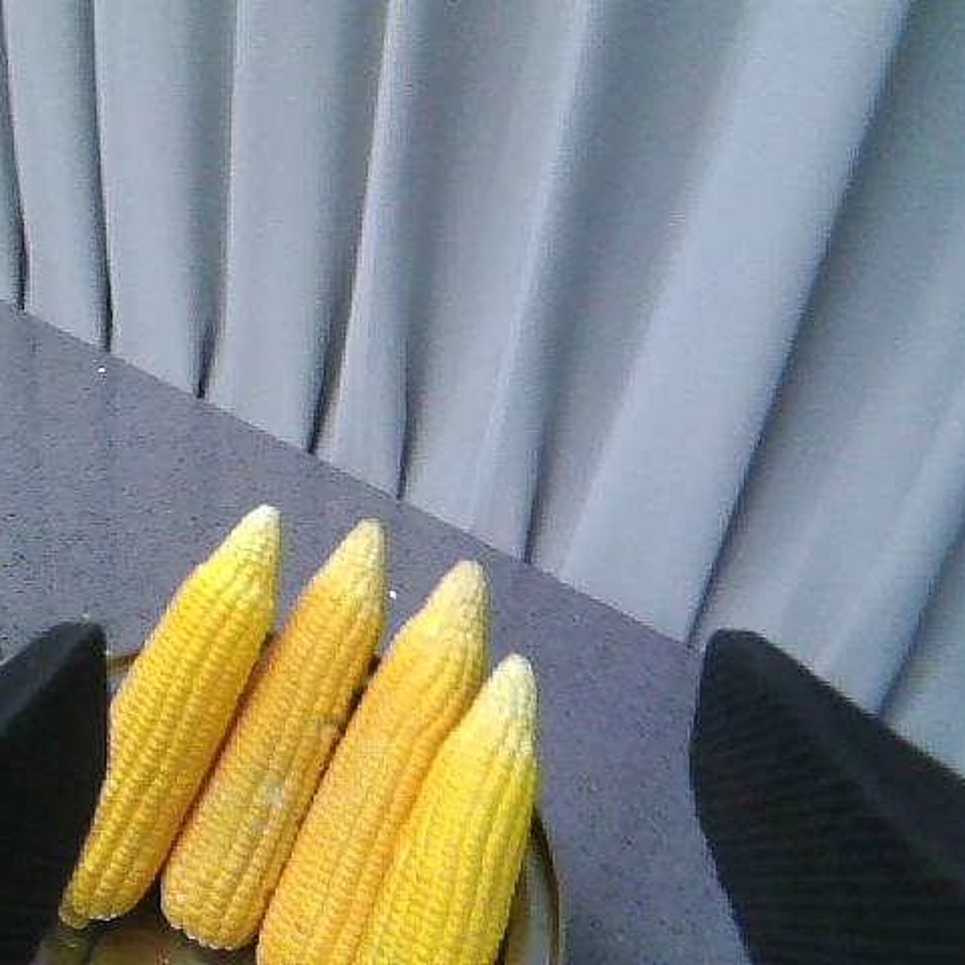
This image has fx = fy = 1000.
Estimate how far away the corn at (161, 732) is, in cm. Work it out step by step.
True size ≈ 17.9 cm
Opposite edges: (72, 923), (267, 508)
Size in the image = √((267 - 72)² + (923 - 508)²) = 459 px
Distance from the camera = focal length × true size / size in the image = 1000 × 17.9 / 459 = 39.0 cm
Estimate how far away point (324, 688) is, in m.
0.416
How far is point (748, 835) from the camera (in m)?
0.106
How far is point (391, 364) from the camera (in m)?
0.766
